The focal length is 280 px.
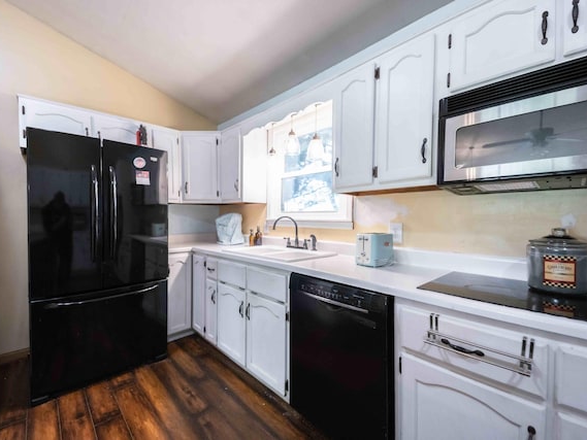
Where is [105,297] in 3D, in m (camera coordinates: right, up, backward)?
(-1.34, -0.55, -1.92)

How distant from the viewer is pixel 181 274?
8.41 ft

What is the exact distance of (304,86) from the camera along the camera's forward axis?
2419 mm

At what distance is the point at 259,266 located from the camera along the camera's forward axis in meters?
1.89

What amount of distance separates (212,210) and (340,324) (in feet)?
8.21

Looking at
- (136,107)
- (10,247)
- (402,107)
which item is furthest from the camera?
(136,107)

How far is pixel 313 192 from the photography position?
8.37ft

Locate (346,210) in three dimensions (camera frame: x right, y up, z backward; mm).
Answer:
(410, 72, -2201)

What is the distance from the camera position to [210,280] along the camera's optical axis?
2.39 meters

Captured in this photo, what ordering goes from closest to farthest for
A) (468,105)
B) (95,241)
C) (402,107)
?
(468,105), (402,107), (95,241)

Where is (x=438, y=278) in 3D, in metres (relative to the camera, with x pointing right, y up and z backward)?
(0.71, -0.29, -1.38)

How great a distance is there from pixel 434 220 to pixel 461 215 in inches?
5.6

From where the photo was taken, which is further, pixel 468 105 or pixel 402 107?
pixel 402 107

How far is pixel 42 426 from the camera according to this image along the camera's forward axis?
1.52m

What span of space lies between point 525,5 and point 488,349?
53.3 inches

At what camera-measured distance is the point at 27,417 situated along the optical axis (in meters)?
1.58

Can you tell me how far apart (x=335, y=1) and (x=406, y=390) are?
205 cm

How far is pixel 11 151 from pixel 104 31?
49.8 inches

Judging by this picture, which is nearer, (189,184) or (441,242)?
(441,242)

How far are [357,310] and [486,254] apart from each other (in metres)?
0.80

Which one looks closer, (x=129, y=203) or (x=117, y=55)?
(x=129, y=203)

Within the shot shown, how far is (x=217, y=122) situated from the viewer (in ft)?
11.2

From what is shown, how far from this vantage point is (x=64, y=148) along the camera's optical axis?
5.71ft
